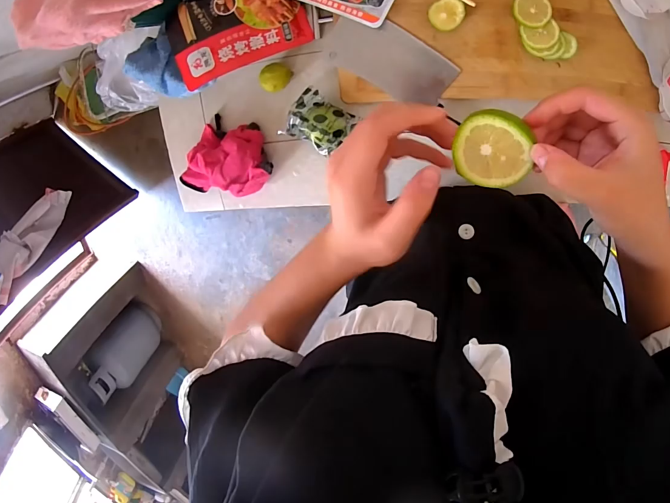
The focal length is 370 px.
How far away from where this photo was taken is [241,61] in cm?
44.6

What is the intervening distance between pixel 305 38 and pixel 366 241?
0.378 meters

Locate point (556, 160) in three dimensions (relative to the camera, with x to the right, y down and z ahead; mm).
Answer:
(116, -50, 170)

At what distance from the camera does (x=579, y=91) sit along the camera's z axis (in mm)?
163

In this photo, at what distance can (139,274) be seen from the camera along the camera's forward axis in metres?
2.117

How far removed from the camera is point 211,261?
1.966 meters

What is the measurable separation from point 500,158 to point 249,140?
1.419 feet

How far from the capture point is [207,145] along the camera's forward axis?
57.7 centimetres

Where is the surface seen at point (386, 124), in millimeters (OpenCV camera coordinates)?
(26, -71, 198)

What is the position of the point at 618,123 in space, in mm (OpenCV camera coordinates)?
(154, -74, 155)

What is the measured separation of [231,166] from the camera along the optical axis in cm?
54.8

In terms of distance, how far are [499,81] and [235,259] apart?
1.674 m

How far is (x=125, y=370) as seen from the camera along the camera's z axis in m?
2.059

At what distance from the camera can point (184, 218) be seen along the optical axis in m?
1.780

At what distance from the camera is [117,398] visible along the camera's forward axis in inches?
84.30
